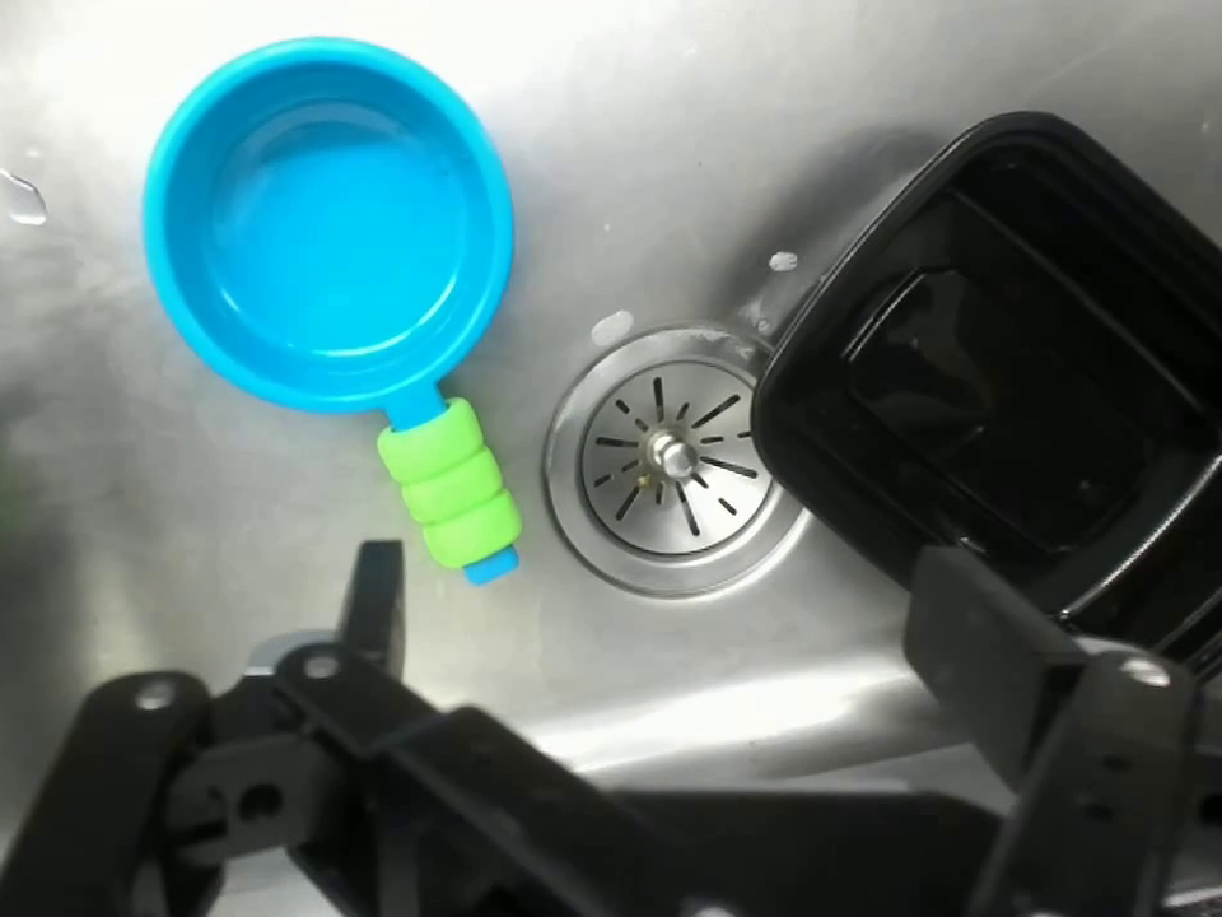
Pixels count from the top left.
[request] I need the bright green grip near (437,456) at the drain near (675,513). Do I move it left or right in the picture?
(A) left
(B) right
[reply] B
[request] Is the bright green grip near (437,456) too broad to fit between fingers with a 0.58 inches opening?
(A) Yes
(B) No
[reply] A
